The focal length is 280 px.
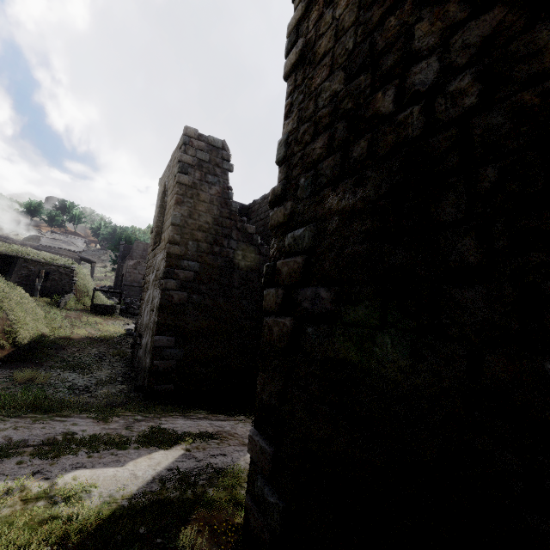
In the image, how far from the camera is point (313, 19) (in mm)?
4398

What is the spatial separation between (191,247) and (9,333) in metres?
8.39

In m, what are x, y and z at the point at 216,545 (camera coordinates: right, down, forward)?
(-0.84, 3.93, 4.00)

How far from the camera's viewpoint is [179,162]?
35.3 ft

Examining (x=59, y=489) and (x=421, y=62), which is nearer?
(x=421, y=62)

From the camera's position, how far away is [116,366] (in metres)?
13.4

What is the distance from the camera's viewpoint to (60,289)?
72.1 feet

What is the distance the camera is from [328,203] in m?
3.33

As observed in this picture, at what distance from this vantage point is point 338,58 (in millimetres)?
3641

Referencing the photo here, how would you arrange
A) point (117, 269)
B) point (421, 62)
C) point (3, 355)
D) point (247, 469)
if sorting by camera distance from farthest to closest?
1. point (117, 269)
2. point (3, 355)
3. point (247, 469)
4. point (421, 62)

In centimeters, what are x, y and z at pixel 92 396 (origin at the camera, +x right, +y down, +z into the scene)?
(-590, 393, 889)

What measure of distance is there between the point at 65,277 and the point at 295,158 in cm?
2500

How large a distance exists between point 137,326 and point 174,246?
672 cm

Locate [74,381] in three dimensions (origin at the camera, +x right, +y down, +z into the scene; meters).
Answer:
(-7.34, 3.88, 10.06)

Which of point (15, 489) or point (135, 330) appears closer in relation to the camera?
point (15, 489)

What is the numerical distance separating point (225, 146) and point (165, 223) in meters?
4.18

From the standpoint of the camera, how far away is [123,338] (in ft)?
57.3

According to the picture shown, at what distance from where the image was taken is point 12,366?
34.0 feet

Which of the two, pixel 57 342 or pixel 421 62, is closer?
pixel 421 62

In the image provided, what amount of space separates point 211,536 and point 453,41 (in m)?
6.61

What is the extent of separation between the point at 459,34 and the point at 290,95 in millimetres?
2984

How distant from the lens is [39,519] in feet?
12.3

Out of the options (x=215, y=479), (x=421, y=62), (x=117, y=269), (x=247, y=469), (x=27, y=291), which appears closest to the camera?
(x=421, y=62)
